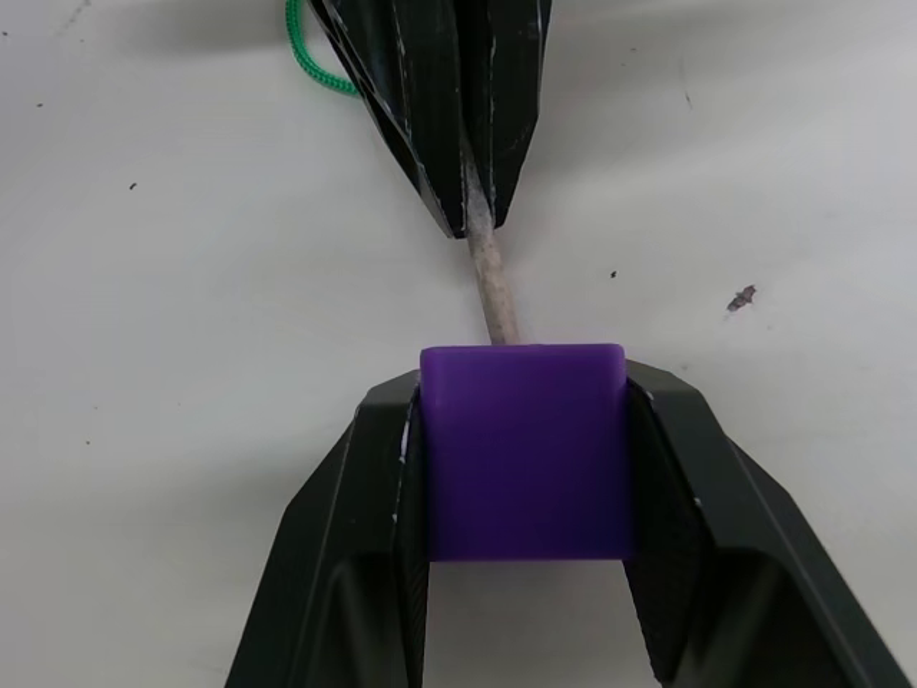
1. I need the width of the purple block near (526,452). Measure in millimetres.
27 mm
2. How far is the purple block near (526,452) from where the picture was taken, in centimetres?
7.6 cm
